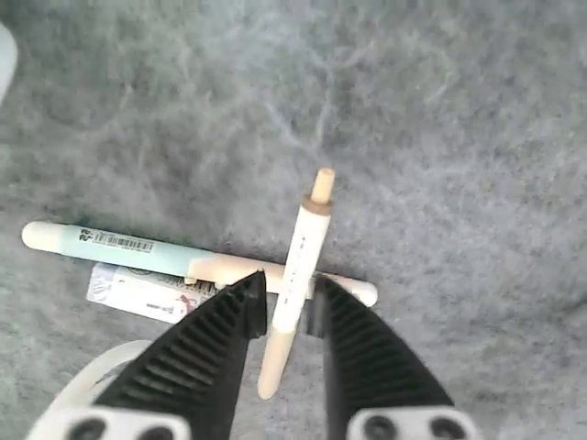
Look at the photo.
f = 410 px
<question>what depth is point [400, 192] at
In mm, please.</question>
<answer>That's 159 mm.</answer>
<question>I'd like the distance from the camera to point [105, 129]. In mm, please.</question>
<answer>Roughly 145 mm from the viewpoint.</answer>
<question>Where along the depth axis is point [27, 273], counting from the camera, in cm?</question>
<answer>It's 17.7 cm away.</answer>
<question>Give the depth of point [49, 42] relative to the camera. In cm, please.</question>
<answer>I'd say 13.1 cm.</answer>
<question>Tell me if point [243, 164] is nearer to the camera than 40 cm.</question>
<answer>Yes.</answer>
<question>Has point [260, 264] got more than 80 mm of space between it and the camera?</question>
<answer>Yes.</answer>
